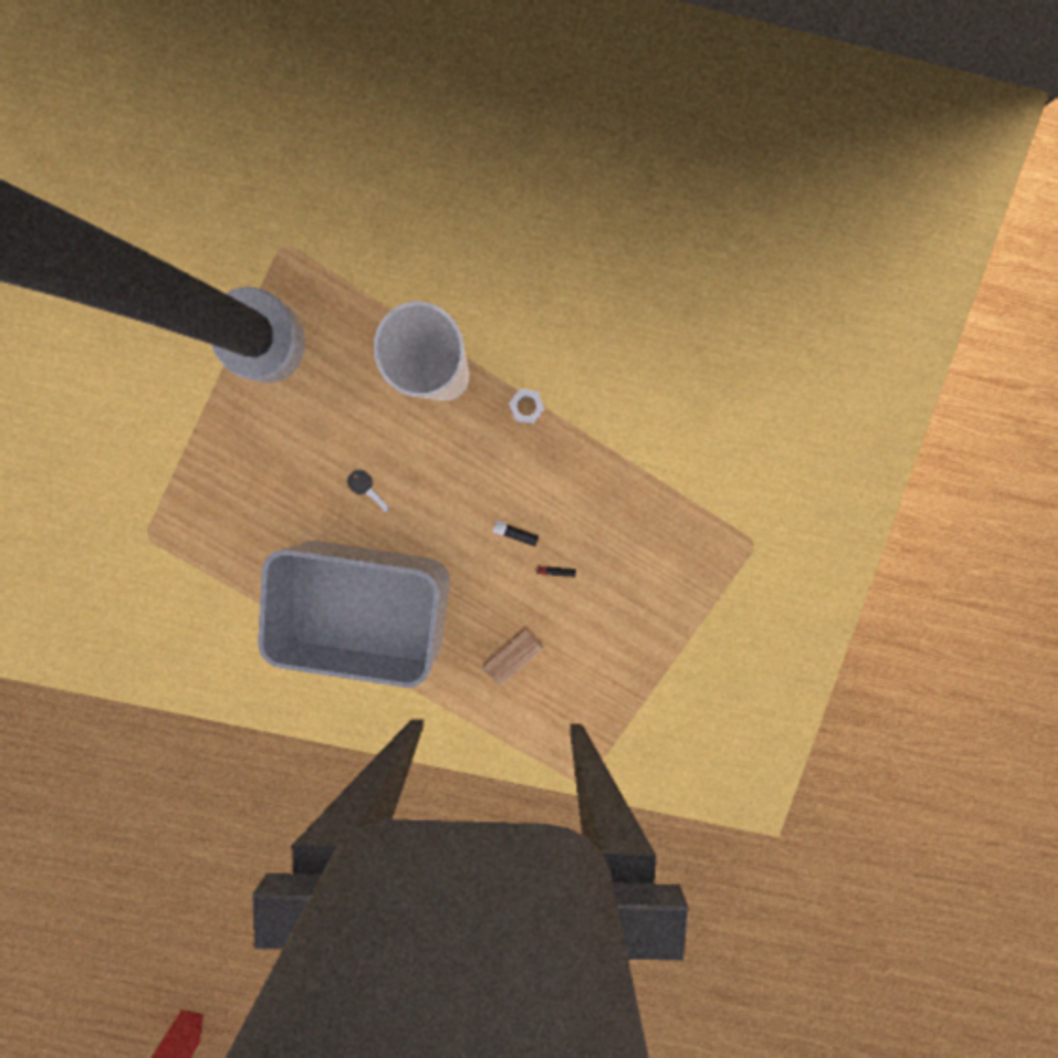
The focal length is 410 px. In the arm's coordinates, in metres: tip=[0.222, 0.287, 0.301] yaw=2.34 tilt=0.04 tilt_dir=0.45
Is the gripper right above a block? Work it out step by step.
Block: at (512, 656)
Where the gripper would land: (521, 557)
Offset right in the picture ≈ -0.006 m
Offset up in the picture ≈ -0.113 m
Picture right, in the arm's axes = (cos(yaw), sin(yaw)) = (cos(2.34), sin(2.34)) = (-0.696, 0.718)
Picture up, in the arm's axes = (-sin(yaw), cos(yaw)) = (-0.718, -0.696)
Move = offset right * picture right + offset up * picture up = -0.006 * (-0.696, 0.718) + (-0.113) * (-0.718, -0.696) = (0.085, 0.074) m
Goal = tip + move = (0.222, 0.287) + (0.085, 0.074) = (0.307, 0.361) m
Distance to move = sqrt(0.085^2 + 0.074^2) = 0.113 m
Lined up (within 0.02 m)? 0.113 >= 0.02, so no
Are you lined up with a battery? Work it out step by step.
Battery: at (516, 533)
Where the gripper would land: (521, 557)
Offset right in the picture ≈ -0.005 m
Offset up in the picture ≈ 0.030 m
Picture right, in the arm's axes = (cos(yaw), sin(yaw)) = (cos(2.34), sin(2.34)) = (-0.696, 0.718)
Picture up, in the arm's axes = (-sin(yaw), cos(yaw)) = (-0.718, -0.696)
Move = offset right * picture right + offset up * picture up = -0.005 * (-0.696, 0.718) + 0.030 * (-0.718, -0.696) = (-0.018, -0.024) m
Goal = tip + move = (0.222, 0.287) + (-0.018, -0.024) = (0.204, 0.263) m
Distance to move = sqrt((-0.018)^2 + (-0.024)^2) = 0.030 m
Lined up (within 0.02 m)? 0.030 >= 0.02, so no
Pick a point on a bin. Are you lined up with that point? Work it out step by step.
Bin: at (352, 613)
Where the gripper would land: (521, 557)
Offset right in the picture ≈ -0.195 m
Offset up in the picture ≈ -0.072 m
Picture right, in the arm's axes = (cos(yaw), sin(yaw)) = (cos(2.34), sin(2.34)) = (-0.696, 0.718)
Picture up, in the arm's axes = (-sin(yaw), cos(yaw)) = (-0.718, -0.696)
Move = offset right * picture right + offset up * picture up = -0.195 * (-0.696, 0.718) + (-0.072) * (-0.718, -0.696) = (0.187, -0.090) m
Goal = tip + move = (0.222, 0.287) + (0.187, -0.090) = (0.409, 0.197) m
Distance to move = sqrt(0.187^2 + (-0.090)^2) = 0.208 m
Lined up (within 0.02 m)? 0.208 >= 0.02, so no
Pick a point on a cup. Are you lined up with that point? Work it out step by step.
Cup: at (422, 352)
Where the gripper would land: (521, 557)
Offset right in the picture ≈ -0.105 m
Offset up in the picture ≈ 0.214 m
Picture right, in the arm's axes = (cos(yaw), sin(yaw)) = (cos(2.34), sin(2.34)) = (-0.696, 0.718)
Picture up, in the arm's axes = (-sin(yaw), cos(yaw)) = (-0.718, -0.696)
Move = offset right * picture right + offset up * picture up = -0.105 * (-0.696, 0.718) + 0.214 * (-0.718, -0.696) = (-0.081, -0.224) m
Goal = tip + move = (0.222, 0.287) + (-0.081, -0.224) = (0.141, 0.063) m
Distance to move = sqrt((-0.081)^2 + (-0.224)^2) = 0.238 m
Lined up (within 0.02 m)? 0.238 >= 0.02, so no
